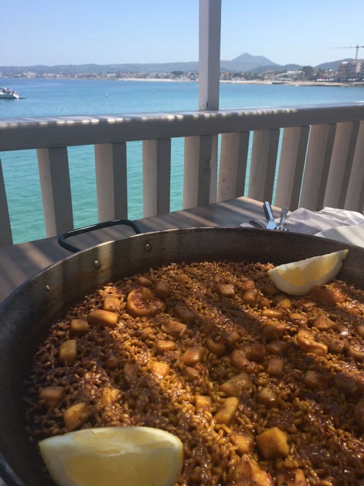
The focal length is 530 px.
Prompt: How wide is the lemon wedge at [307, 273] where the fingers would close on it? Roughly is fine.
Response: About 3 centimetres

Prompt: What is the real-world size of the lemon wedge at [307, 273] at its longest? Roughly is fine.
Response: About 9 centimetres

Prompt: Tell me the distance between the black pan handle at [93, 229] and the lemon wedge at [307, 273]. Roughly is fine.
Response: About 27 centimetres

